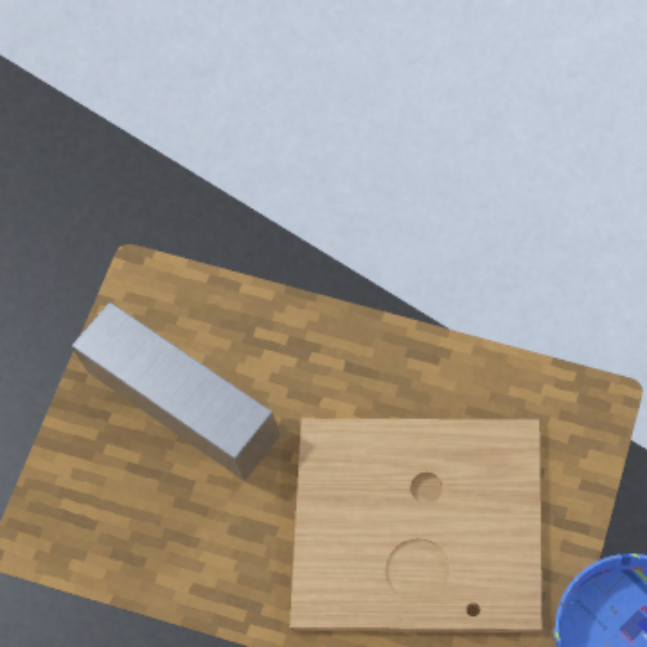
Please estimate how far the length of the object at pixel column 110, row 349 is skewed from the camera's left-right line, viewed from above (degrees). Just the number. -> 37
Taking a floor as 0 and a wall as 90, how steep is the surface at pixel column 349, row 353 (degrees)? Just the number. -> 0
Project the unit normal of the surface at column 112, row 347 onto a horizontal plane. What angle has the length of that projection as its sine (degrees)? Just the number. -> 0
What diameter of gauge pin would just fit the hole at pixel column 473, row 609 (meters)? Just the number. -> 0.01
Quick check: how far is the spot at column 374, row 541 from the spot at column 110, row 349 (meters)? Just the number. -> 0.25
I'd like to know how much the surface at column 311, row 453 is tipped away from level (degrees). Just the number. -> 0
